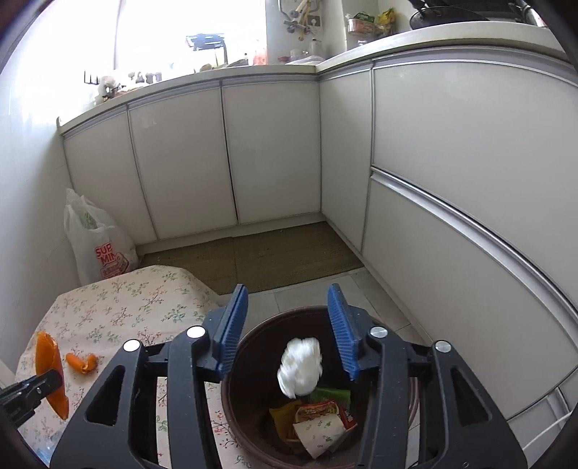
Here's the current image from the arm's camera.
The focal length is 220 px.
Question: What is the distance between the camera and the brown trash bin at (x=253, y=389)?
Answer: Approx. 30.1 cm

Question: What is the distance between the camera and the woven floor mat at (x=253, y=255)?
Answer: Approx. 95.4 cm

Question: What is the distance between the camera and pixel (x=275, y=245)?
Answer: Approx. 101.1 cm

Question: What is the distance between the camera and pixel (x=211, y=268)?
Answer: Approx. 88.9 cm

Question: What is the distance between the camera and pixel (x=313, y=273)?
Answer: Approx. 84.0 cm

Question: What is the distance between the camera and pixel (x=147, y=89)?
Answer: Approx. 59.7 cm

